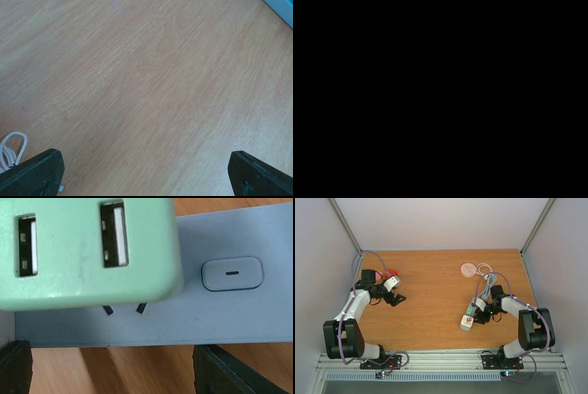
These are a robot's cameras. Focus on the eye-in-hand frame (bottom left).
Question: I want to know the distance between the gripper fingertips and the grey-blue power strip @ (x=268, y=311). Answer in a sentence.
Answer: Distance is 5.4 cm.

Question: How far across, left or right, is the mint-green USB plug @ (x=82, y=235) from the jaws? Tell me briefly.
Answer: Close to 0.6 cm to the left.

Question: From the wrist camera's point of view, how high or low is the mint-green USB plug @ (x=82, y=235) relative to the gripper's aim? Answer in a sentence.
Answer: That's 5.5 cm up, gripper frame.

